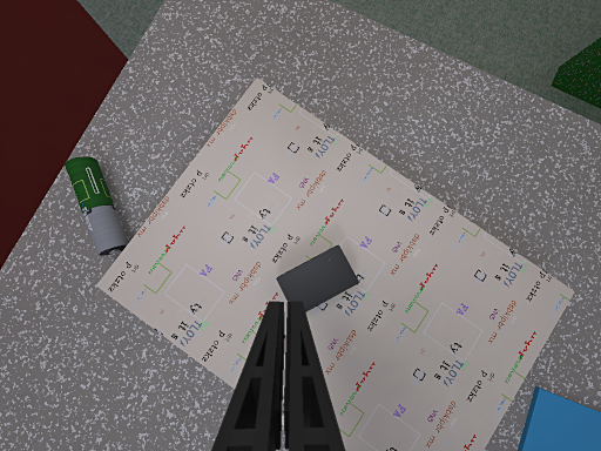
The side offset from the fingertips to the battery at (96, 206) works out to 124 mm left.
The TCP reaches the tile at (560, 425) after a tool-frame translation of 175 mm right, 127 mm down and 30 mm forward.
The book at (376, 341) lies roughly 97 mm from the fingertips.
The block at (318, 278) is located 65 mm from the end effector's fingertips.
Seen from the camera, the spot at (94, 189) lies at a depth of 176 mm.
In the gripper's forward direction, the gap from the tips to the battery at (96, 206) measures 97 mm.
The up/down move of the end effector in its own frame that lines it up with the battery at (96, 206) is 2 mm up.
